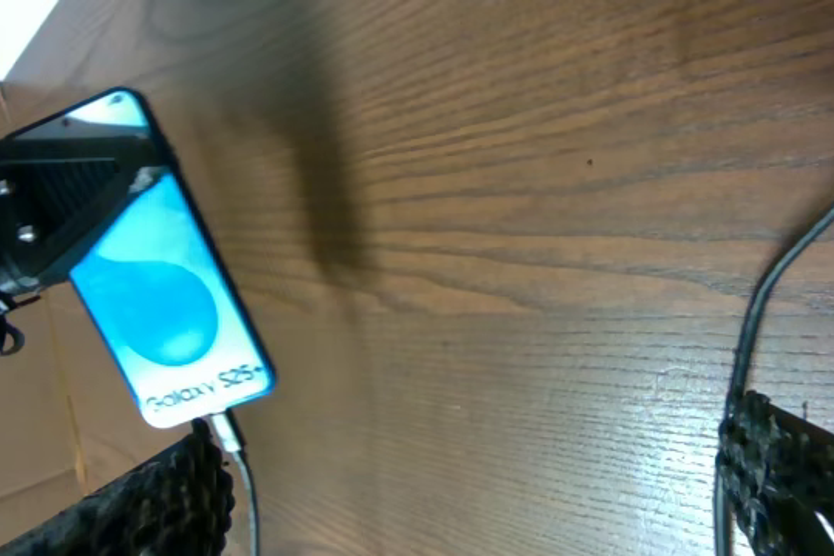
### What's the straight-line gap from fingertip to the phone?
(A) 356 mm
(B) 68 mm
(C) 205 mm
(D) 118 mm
C

